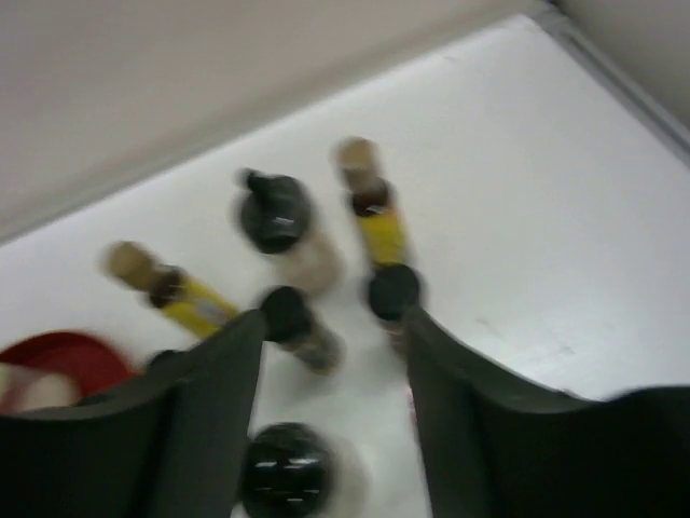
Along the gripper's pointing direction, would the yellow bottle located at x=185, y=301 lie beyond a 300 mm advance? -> No
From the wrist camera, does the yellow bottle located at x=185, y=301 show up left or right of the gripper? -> Left
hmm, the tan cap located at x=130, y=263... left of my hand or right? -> Left
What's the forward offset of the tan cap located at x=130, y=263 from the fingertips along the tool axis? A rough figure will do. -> 106 mm
